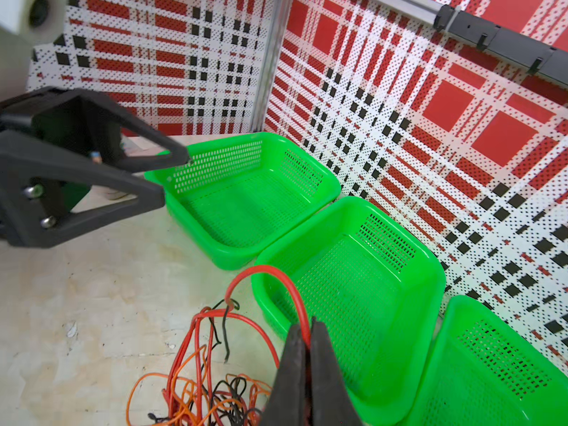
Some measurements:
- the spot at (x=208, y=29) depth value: 24.8 inches
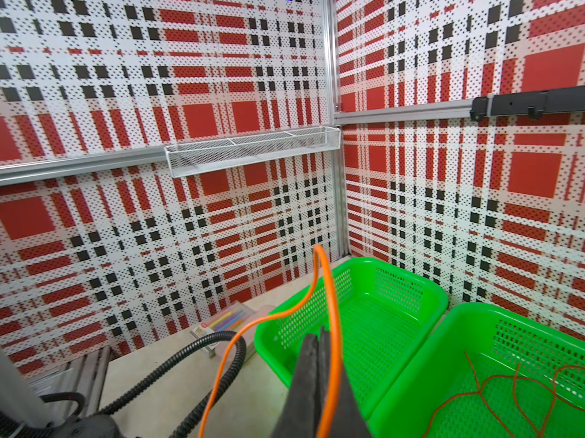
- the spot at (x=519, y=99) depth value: 13.4 inches
